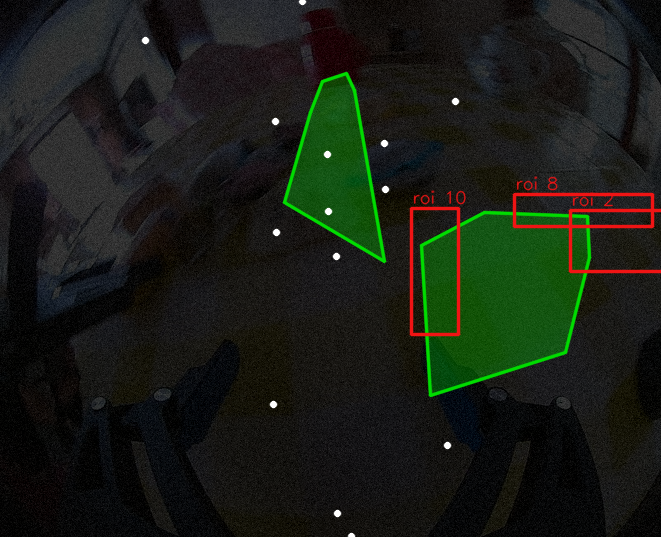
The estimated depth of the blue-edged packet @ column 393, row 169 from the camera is 17 centimetres.
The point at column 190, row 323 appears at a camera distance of 17 centimetres.
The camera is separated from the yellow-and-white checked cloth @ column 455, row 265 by 15 centimetres.
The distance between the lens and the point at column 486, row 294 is 13 centimetres.
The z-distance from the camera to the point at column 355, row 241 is 18 centimetres.
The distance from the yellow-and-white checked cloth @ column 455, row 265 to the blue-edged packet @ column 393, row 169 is 8 centimetres.
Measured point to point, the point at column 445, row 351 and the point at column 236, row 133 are 52 centimetres apart.
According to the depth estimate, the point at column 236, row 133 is 43 centimetres from the camera.
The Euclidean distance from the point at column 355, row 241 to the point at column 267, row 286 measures 7 centimetres.
